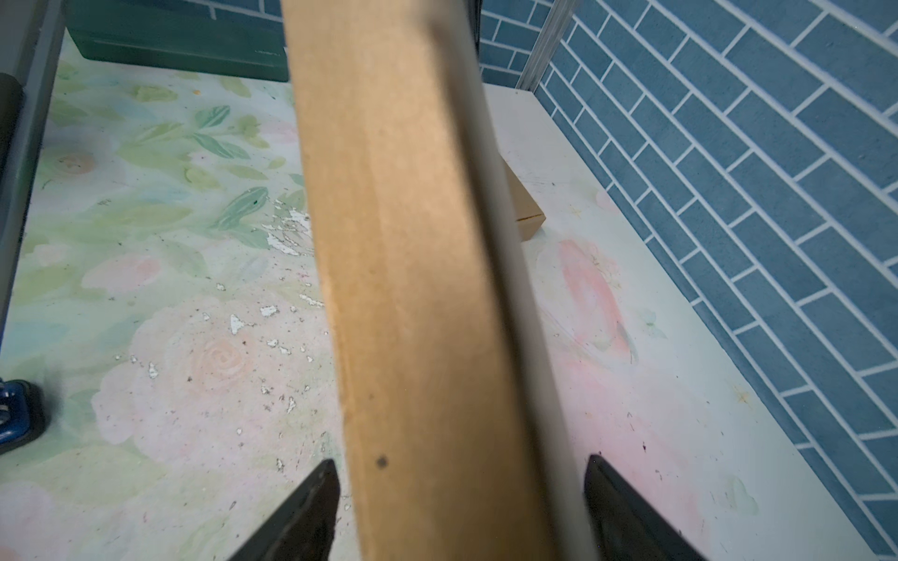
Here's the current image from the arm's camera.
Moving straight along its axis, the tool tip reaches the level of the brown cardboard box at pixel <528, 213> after 332 millimetres.
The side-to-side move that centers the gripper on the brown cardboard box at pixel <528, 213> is 94 millimetres to the right.
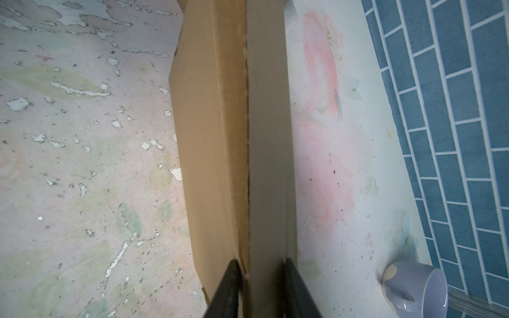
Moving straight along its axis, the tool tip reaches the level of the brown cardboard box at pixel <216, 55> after 31 millimetres.
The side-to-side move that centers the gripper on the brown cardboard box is 18 millimetres to the left.
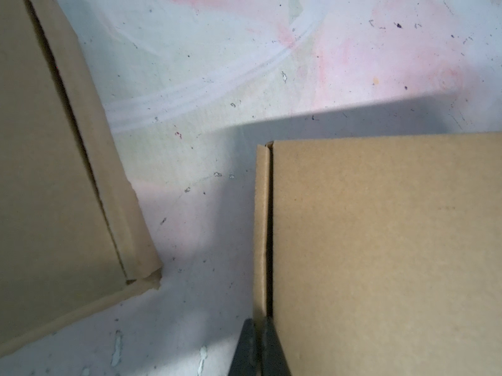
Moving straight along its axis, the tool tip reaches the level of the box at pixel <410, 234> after 20 millimetres.
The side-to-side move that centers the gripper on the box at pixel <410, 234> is 73 millimetres to the right.
